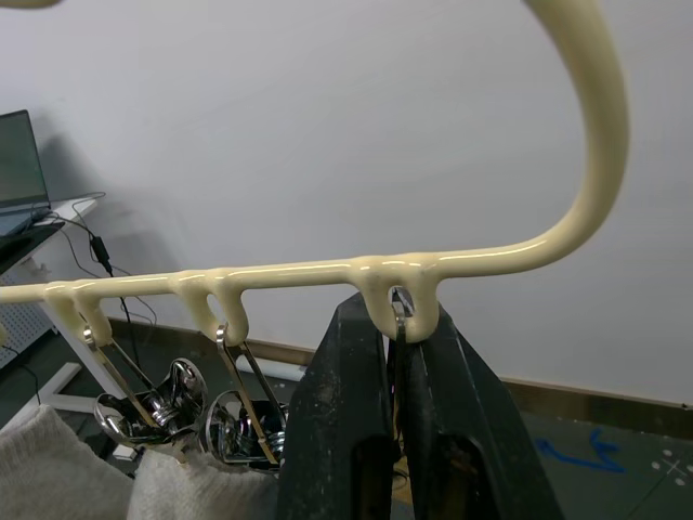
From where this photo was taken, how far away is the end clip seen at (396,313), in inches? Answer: Roughly 3.1 inches.
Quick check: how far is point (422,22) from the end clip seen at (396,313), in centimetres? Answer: Roughly 64.8 centimetres.
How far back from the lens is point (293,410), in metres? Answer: Roughly 0.064 metres.
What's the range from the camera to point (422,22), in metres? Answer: Roughly 0.613 metres.
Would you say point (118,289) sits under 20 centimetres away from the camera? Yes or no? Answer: Yes.
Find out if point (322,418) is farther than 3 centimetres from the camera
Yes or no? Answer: Yes.
